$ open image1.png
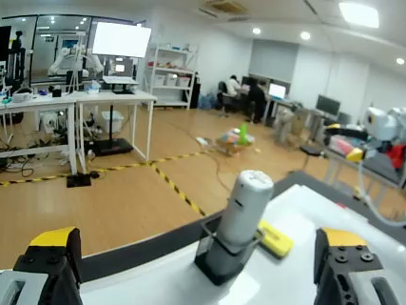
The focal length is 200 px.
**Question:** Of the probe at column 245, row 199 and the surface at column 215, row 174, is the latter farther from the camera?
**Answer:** yes

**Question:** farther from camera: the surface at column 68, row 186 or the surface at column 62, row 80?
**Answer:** the surface at column 62, row 80

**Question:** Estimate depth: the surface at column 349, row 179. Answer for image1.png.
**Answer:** about 2.57 meters

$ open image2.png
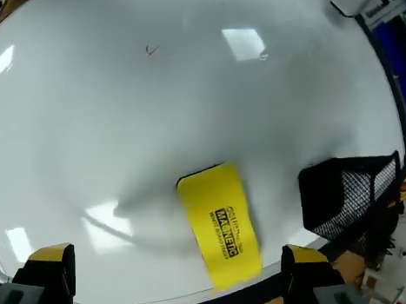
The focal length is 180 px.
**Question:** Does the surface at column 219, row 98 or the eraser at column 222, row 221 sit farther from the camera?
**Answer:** the surface at column 219, row 98

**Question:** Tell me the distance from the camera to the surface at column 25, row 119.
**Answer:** about 0.14 meters

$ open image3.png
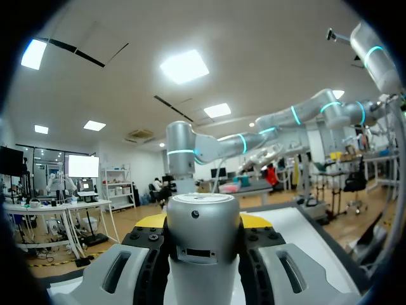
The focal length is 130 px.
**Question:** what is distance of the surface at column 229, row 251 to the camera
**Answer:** about 0.08 meters

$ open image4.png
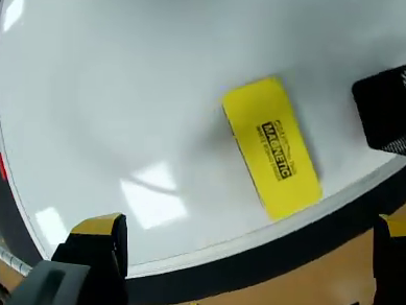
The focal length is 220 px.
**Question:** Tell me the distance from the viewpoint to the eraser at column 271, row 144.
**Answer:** about 0.16 meters

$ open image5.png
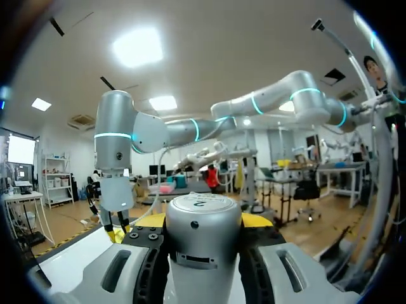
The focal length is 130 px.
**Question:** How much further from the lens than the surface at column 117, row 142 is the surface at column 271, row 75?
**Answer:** about 1.82 meters

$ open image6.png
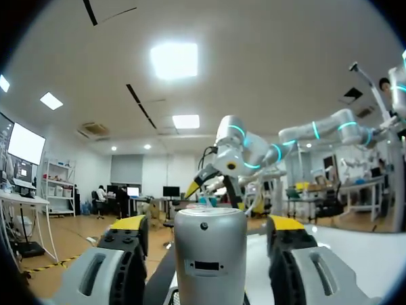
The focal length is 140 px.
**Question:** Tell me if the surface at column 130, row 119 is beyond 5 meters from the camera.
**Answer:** no

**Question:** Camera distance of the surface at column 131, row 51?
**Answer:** about 1.38 meters

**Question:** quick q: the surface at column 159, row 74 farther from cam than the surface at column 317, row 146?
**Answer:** no

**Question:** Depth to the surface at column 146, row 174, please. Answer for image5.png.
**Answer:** about 4.97 meters

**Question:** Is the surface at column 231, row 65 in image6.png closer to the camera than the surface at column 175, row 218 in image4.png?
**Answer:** no

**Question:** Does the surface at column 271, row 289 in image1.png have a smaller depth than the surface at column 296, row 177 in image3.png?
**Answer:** yes

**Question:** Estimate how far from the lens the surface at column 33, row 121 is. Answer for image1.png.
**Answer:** about 2.57 meters

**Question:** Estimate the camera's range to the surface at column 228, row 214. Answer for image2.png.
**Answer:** about 0.14 meters

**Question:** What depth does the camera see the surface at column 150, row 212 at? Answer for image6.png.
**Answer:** about 3.14 meters

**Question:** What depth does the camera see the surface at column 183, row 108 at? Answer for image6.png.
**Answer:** about 2.86 meters

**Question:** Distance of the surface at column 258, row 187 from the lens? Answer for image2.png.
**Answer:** about 0.17 meters

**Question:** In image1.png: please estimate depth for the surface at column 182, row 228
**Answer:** about 0.41 meters

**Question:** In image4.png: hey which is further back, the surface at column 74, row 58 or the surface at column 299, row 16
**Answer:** the surface at column 74, row 58

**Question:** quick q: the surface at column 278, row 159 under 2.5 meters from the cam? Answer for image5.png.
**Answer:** no

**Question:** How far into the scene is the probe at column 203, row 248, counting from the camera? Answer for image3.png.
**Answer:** about 0.08 meters

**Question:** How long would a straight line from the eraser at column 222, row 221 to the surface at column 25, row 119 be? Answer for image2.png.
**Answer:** about 0.24 meters

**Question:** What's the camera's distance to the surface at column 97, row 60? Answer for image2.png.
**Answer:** about 0.16 meters

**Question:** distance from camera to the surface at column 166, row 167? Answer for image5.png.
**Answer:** about 5.04 meters

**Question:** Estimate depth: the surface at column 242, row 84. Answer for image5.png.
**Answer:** about 2.50 meters

